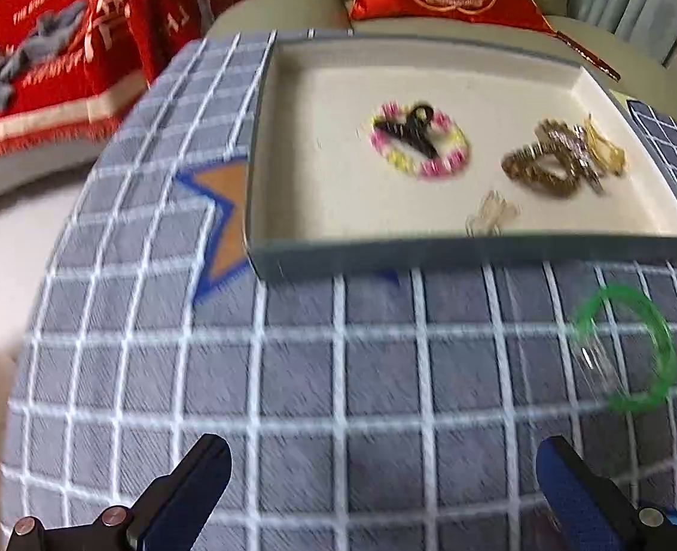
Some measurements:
Find the depth of the surface at (511, 162).
(1) 0.073 metres (2) 0.151 metres (3) 0.105 metres (4) 0.218 metres
4
is the surface at (287, 432) closer than 0.08 metres to the camera
(1) Yes (2) No
2
Which is the far one, the surface at (138, 409) or the cream tray seen at (319, 221)?
(1) the cream tray seen at (319, 221) (2) the surface at (138, 409)
1
